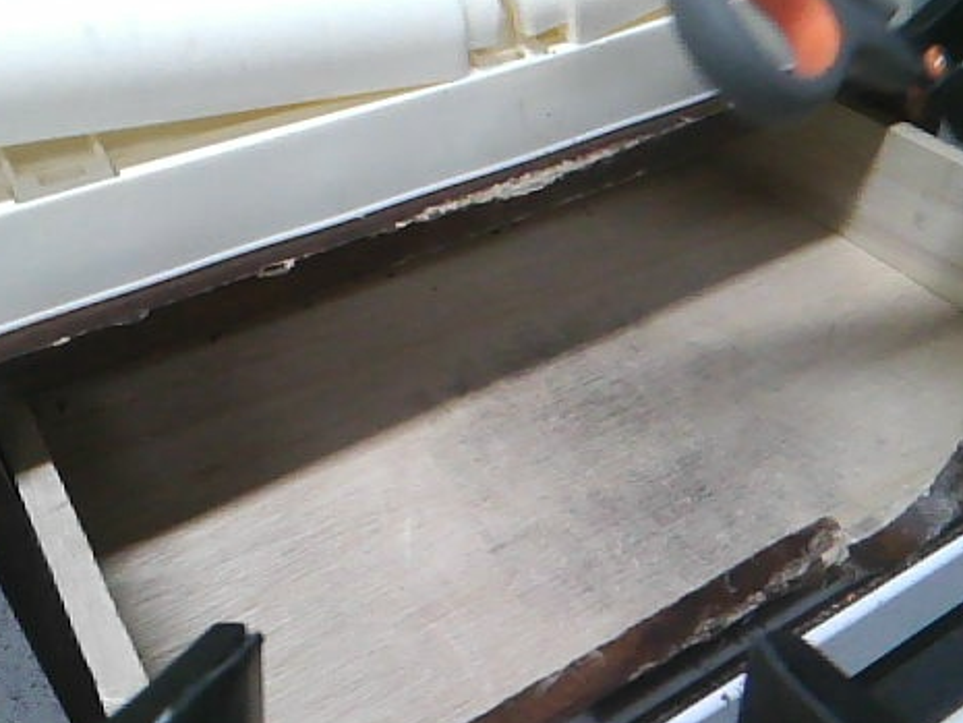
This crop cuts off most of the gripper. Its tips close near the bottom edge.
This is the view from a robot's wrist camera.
Q1. In which direction and by how much should the end effector translate sideways to align with the drawer at (740, 367)? A rough figure will do.
A1. Right by 9 centimeters.

